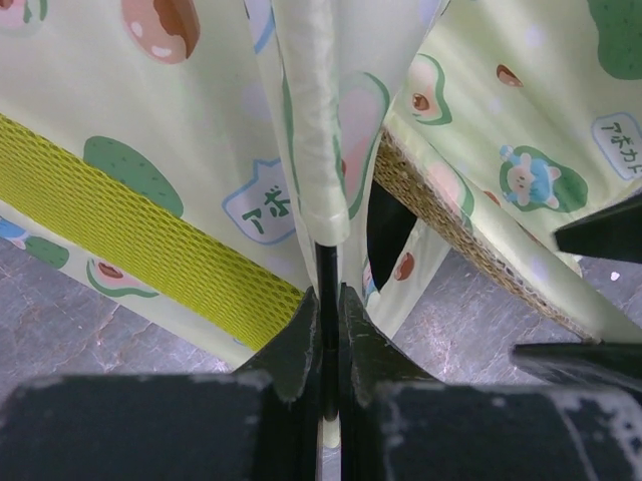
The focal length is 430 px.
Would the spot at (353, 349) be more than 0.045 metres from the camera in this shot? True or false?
true
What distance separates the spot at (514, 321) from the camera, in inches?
roughly 11.6 inches
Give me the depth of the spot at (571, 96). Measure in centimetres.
roughly 22.1 centimetres
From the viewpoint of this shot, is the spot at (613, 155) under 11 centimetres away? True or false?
false
